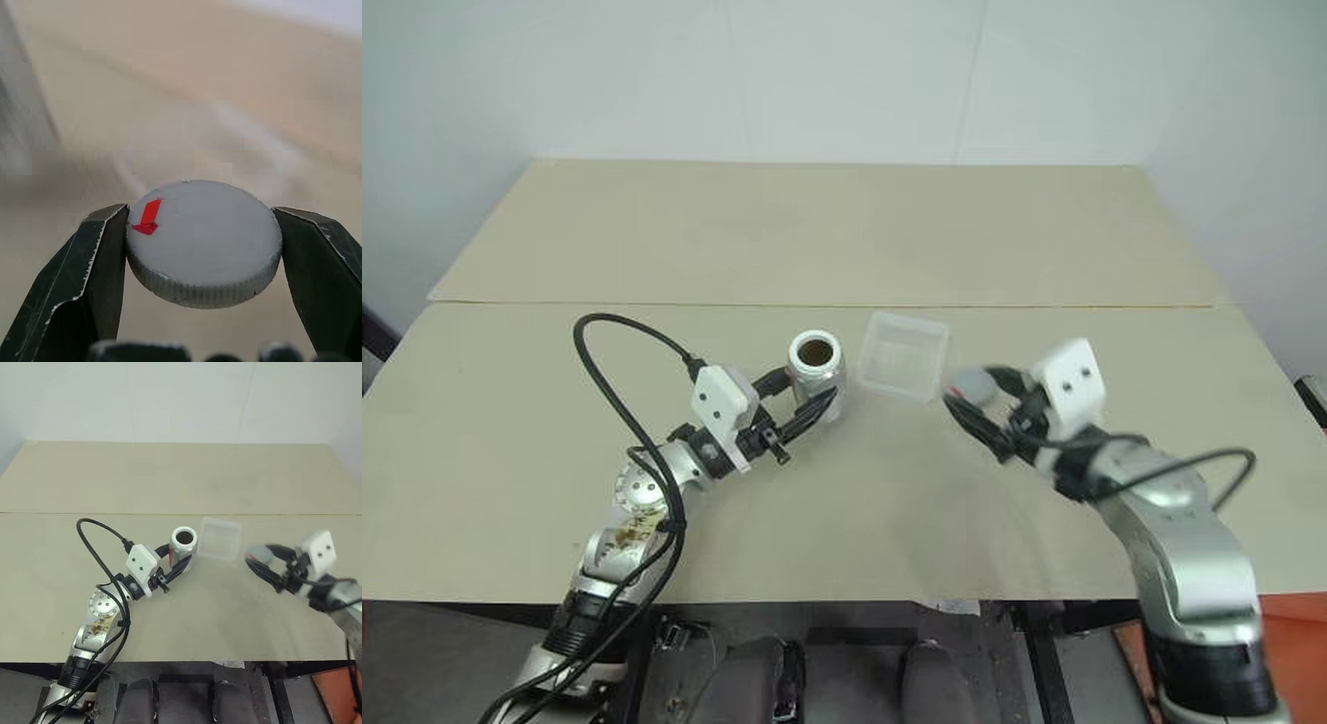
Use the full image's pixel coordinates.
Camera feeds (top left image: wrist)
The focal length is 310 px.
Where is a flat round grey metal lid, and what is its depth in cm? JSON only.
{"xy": [204, 241], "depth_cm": 8.9}
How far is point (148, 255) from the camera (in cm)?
8.5
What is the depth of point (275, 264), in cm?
8.6
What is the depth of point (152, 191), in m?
0.108
